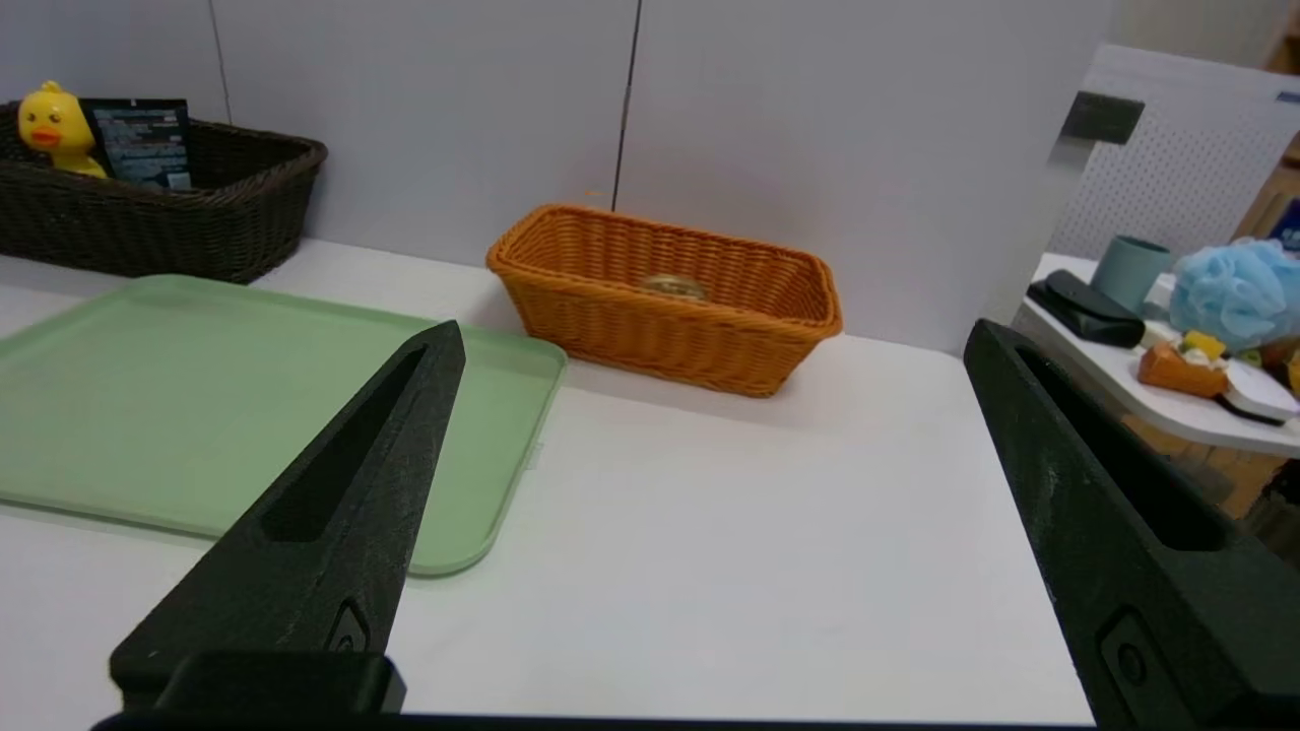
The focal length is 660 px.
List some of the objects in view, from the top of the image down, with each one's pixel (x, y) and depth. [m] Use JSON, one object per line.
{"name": "yellow rubber duck", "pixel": [52, 121], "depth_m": 0.577}
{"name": "black package", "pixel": [144, 142], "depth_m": 0.633}
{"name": "dark brown wicker basket", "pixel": [244, 214], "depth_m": 0.553}
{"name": "orange wicker basket", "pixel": [772, 265], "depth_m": 0.660}
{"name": "gray cup", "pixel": [1129, 266], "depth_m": 0.882}
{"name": "green tray", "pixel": [167, 401], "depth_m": 0.436}

